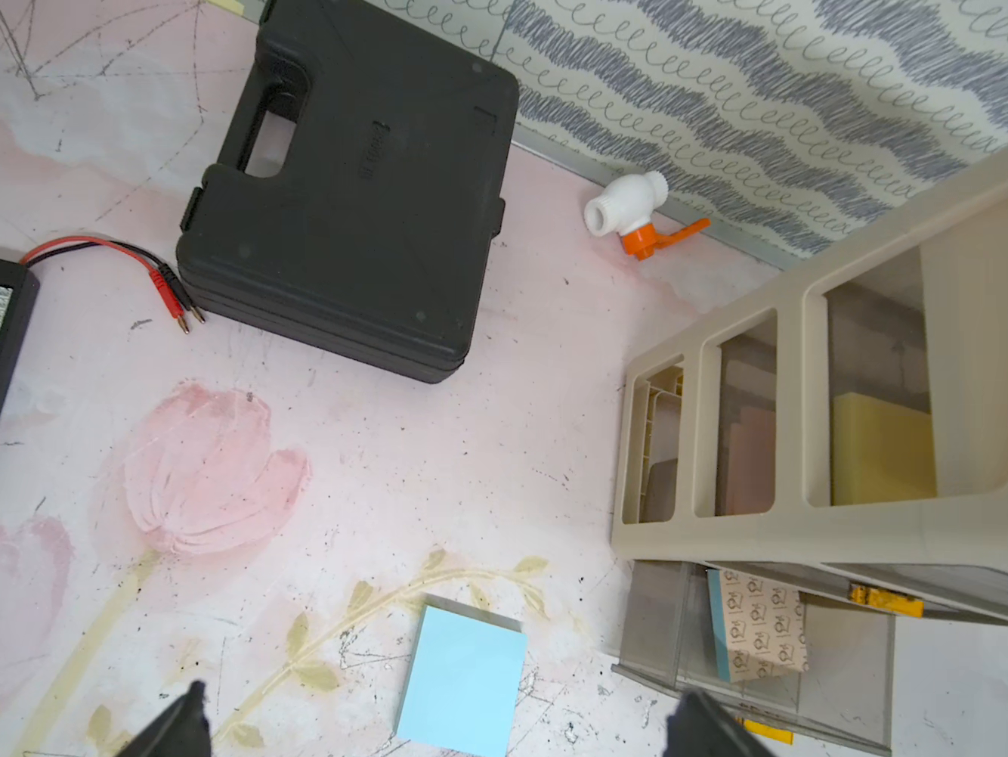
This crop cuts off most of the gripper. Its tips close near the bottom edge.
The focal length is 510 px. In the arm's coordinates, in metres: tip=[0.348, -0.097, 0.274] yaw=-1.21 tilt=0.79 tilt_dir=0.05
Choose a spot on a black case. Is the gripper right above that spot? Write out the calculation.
Black case: at (338, 252)
Where the gripper would land: (326, 624)
Error right in the image ~ -0.010 m, ignoring height (the point only appears right of the landing spot because of the viewpoint)
Error up in the image ~ 0.210 m
Image right, in the arm's axes = (cos(yaw), sin(yaw)) = (cos(-1.21), sin(-1.21)) = (0.353, -0.936)
Image up, in the arm's axes = (-sin(yaw), cos(yaw)) = (0.936, 0.353)
Move = error right * image right + error up * image up = -0.010 * (0.353, -0.936) + 0.210 * (0.936, 0.353) = (0.193, 0.083) m
New position = tip + move = (0.348, -0.097) + (0.193, 0.083) = (0.541, -0.014) m
Length of the move = sqrt(0.193**2 + 0.083**2) = 0.210 m
Lined up (within 0.02 m)? 0.210 >= 0.02, so no
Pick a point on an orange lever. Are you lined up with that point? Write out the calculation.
Orange lever: at (640, 243)
Where the gripper would land: (326, 624)
Error right in the image ~ 0.256 m
Error up in the image ~ 0.295 m
Image right, in the arm's axes = (cos(yaw), sin(yaw)) = (cos(-1.21), sin(-1.21)) = (0.353, -0.936)
Image up, in the arm's axes = (-sin(yaw), cos(yaw)) = (0.936, 0.353)
Move = error right * image right + error up * image up = 0.256 * (0.353, -0.936) + 0.295 * (0.936, 0.353) = (0.366, -0.135) m
New position = tip + move = (0.348, -0.097) + (0.366, -0.135) = (0.714, -0.232) m
Length of the move = sqrt(0.366**2 + (-0.135)**2) = 0.390 m
Lined up (within 0.02 m)? 0.390 >= 0.02, so no
